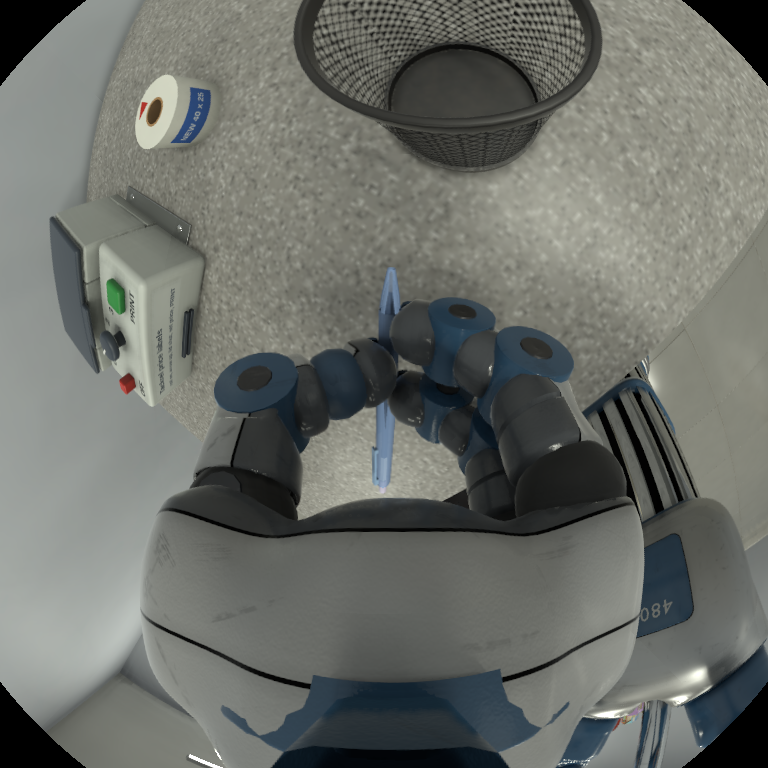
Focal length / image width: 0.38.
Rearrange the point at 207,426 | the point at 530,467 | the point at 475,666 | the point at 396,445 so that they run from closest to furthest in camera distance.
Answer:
the point at 475,666
the point at 530,467
the point at 396,445
the point at 207,426

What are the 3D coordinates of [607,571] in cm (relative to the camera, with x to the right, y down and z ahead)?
(3.3, 2.8, 2.8)

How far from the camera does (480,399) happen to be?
83mm

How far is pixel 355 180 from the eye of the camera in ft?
0.468

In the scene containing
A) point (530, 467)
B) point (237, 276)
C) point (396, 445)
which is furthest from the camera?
point (396, 445)

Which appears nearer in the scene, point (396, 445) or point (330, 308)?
point (330, 308)

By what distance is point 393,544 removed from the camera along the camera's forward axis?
0.102 feet

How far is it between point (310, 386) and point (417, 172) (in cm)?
13.3

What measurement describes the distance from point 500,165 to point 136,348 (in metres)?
0.295

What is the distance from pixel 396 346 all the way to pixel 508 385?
3.8cm

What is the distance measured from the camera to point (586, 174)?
101mm

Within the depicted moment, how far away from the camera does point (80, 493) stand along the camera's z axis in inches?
18.17

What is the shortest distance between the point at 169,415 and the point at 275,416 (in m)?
1.075

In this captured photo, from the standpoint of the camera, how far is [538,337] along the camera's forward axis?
0.244 feet

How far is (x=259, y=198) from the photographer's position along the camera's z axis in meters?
0.162

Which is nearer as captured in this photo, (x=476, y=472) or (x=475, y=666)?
(x=475, y=666)

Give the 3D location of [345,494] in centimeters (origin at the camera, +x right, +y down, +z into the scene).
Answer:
(-4.6, 13.2, 33.1)

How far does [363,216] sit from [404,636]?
183mm

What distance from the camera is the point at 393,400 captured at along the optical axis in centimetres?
10.8

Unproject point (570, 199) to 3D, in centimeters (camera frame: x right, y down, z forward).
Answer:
(10.0, -9.9, 11.3)

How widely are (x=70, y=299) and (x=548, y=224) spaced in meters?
0.400

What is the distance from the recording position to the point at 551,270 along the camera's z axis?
0.457 ft
